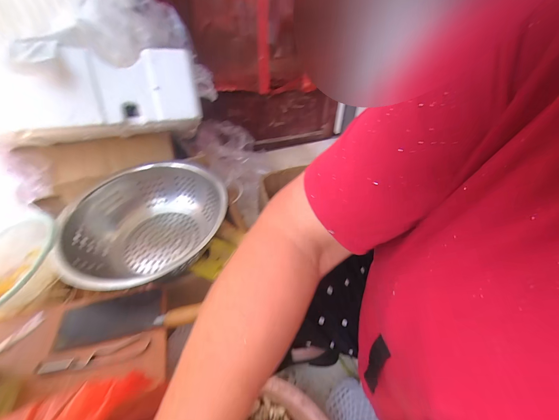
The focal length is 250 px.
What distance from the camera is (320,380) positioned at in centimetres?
64.1

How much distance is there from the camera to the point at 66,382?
382 millimetres

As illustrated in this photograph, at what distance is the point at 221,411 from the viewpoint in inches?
5.98

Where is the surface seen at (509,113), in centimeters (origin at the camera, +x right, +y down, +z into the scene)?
(11.6, -4.8, 12.5)

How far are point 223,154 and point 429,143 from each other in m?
0.909

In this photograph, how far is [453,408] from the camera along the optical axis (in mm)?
160

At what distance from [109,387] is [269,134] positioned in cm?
137.7

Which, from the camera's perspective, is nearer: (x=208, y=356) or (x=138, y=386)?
(x=208, y=356)

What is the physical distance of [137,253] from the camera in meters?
0.616

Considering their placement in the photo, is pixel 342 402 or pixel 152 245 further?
pixel 152 245

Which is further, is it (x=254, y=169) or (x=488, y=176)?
(x=254, y=169)

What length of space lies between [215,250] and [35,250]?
1.517 ft

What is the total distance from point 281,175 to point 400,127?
788 millimetres

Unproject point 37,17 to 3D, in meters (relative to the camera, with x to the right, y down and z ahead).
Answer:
(-0.738, -0.588, 0.757)

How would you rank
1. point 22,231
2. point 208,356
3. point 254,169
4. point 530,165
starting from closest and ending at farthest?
point 530,165 → point 208,356 → point 22,231 → point 254,169

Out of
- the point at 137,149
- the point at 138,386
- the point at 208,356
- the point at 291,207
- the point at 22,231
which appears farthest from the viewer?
the point at 137,149

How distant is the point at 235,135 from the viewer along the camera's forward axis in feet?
3.993

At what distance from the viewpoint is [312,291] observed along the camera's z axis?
21.7cm

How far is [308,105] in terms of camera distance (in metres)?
1.448

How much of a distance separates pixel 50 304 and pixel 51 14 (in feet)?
2.837

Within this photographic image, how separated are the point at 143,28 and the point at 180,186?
47.9cm

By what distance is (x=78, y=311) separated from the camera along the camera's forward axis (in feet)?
1.530

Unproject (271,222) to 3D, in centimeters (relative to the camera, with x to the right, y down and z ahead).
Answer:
(-0.6, 1.0, 20.3)
